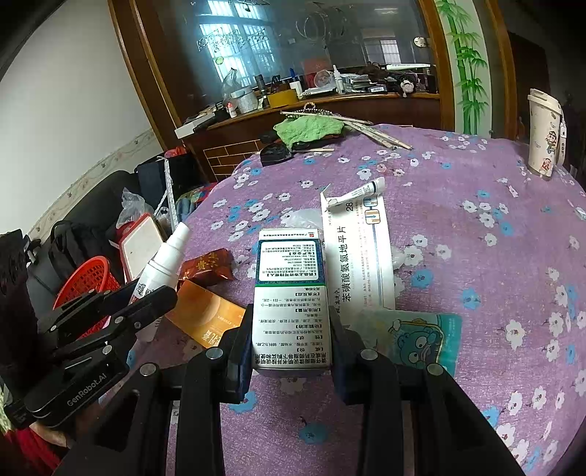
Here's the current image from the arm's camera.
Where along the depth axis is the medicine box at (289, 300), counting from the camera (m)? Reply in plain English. The camera sees the medicine box at (289, 300) at a depth of 0.102 m.
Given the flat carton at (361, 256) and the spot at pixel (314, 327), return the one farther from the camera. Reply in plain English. For the flat carton at (361, 256) versus the spot at pixel (314, 327), the deeper object is the flat carton at (361, 256).
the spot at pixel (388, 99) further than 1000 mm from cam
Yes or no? No.
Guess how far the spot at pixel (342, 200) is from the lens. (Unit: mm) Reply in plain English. Along the camera's viewing axis, the spot at pixel (342, 200) is 159 mm out.
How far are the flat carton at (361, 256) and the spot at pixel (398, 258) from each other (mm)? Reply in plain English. distance from the flat carton at (361, 256) to the spot at pixel (398, 258) is roughly 38 mm
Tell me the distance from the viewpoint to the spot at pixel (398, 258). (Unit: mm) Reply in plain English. From where the picture was taken, the spot at pixel (398, 258) is about 170 mm away.
